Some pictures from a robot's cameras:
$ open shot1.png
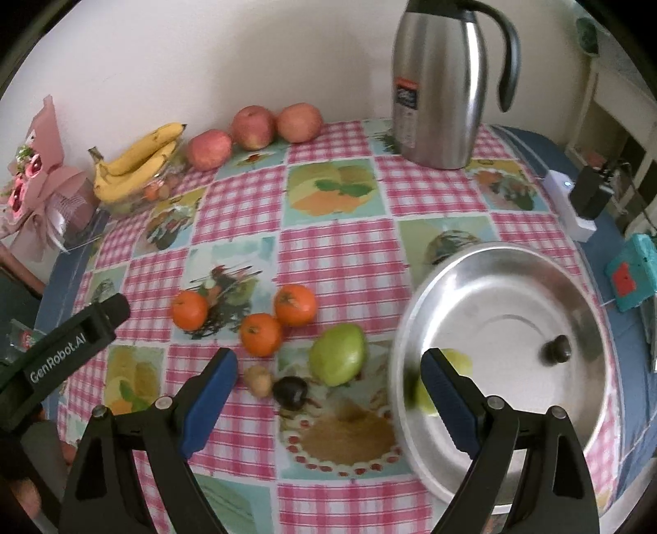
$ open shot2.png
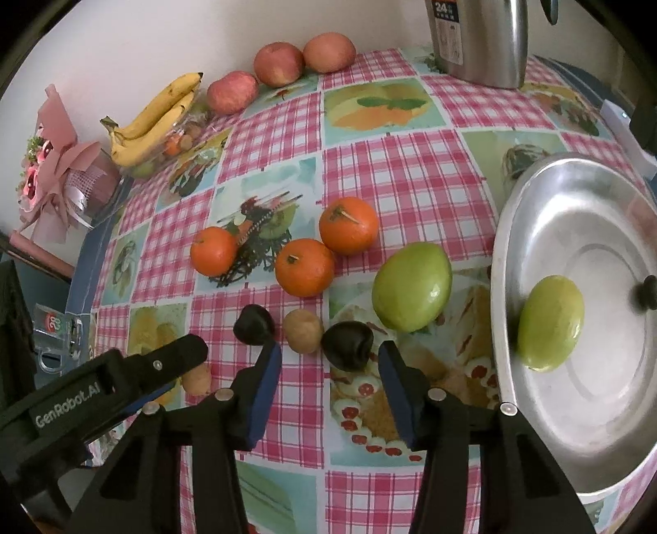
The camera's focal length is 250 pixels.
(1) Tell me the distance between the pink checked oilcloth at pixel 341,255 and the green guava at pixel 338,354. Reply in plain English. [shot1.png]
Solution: I get 10.9 cm.
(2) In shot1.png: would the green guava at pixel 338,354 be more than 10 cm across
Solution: No
